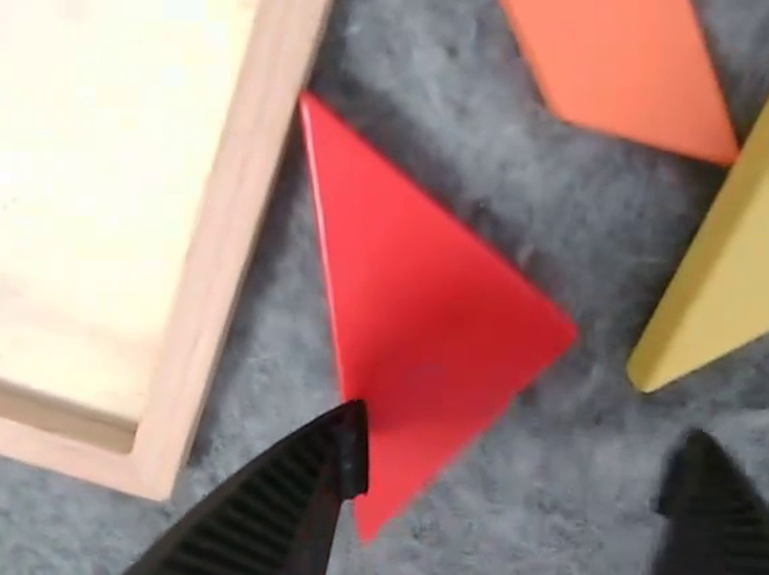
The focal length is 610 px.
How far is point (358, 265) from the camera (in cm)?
12.1
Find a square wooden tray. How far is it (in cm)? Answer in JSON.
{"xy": [127, 120], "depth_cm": 11.6}
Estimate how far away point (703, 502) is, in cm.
9.6
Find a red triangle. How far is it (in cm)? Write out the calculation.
Location: (443, 331)
Endpoints: (332, 318), (536, 290)
Size in pixels = √((536 − 332)² + (318 − 290)²) = 206 px
Physical size ≈ 4.2 cm
Distance = focal length × physical size ÷ size in pixels = 610 × 4.2 ÷ 206 = 12.4 cm
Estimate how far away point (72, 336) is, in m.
0.133
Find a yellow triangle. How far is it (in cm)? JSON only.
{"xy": [756, 269], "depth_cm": 11.4}
